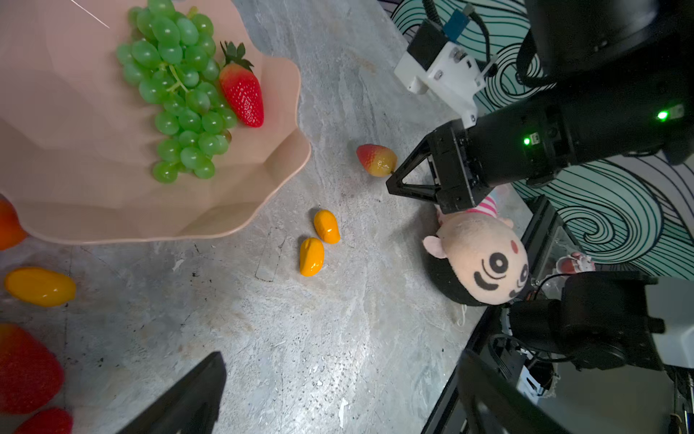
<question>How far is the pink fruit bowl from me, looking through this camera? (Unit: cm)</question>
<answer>20.6</answer>
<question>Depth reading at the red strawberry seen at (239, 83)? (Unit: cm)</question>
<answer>23.7</answer>
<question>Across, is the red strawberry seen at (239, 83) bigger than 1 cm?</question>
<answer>yes</answer>
